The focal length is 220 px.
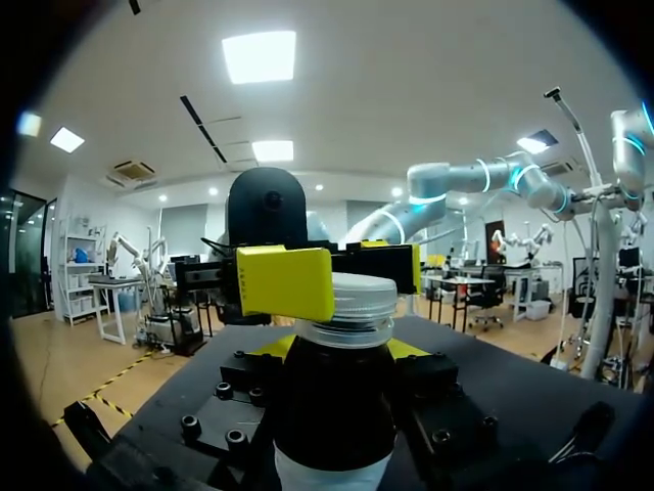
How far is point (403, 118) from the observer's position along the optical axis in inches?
75.70

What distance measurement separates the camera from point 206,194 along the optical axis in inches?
136.37

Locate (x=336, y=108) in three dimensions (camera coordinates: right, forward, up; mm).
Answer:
(32, 1797, 1399)

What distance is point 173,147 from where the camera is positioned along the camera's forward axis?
1892mm

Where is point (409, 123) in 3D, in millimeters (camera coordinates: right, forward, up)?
(843, 2002, 1428)

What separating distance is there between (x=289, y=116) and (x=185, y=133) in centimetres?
120.3

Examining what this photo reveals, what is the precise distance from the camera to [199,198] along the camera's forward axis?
141.53 inches

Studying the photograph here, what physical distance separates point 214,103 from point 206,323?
276.1cm

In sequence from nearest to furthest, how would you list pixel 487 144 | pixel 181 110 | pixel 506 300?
1. pixel 181 110
2. pixel 487 144
3. pixel 506 300

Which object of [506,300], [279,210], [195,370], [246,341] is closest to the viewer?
[279,210]

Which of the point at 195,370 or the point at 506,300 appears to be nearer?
the point at 195,370

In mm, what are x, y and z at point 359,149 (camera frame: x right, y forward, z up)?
(342, 2652, 1354)

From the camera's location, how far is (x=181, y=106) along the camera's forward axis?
1.286 m

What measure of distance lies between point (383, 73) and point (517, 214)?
5026 mm

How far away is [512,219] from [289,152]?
5.430 meters

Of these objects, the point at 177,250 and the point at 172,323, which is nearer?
the point at 172,323

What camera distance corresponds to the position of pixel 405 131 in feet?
7.153

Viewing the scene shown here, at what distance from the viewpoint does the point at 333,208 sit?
4.202 metres

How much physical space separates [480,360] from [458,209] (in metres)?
4.957

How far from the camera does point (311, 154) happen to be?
8.944 feet

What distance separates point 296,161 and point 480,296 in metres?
3.313

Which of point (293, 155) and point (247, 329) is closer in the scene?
point (247, 329)

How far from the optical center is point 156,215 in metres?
3.670
